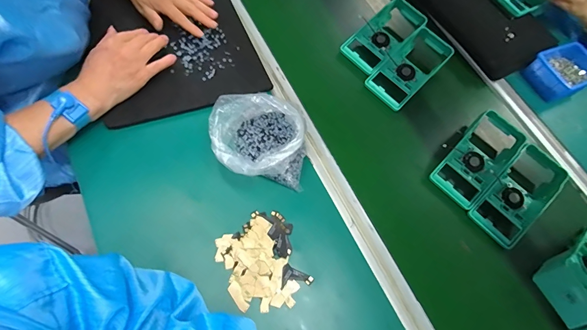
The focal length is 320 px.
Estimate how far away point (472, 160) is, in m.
0.52
